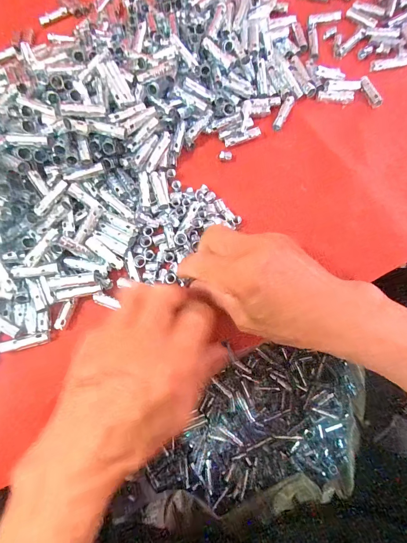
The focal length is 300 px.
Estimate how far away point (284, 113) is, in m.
0.32
